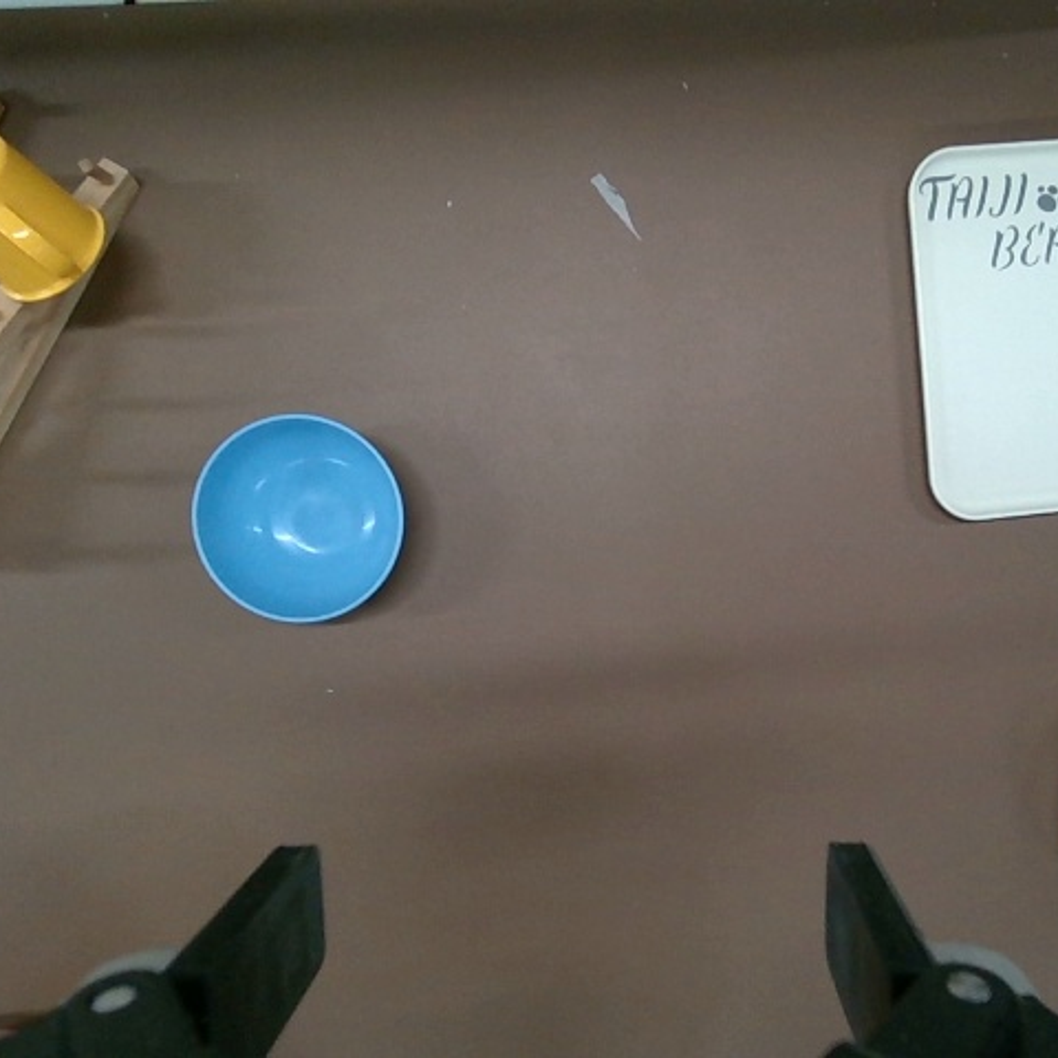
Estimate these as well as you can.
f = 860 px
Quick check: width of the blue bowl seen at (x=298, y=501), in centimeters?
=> That'd be about 13.2 cm.
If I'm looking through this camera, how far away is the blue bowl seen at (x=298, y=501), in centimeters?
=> Roughly 58.0 cm from the viewpoint.
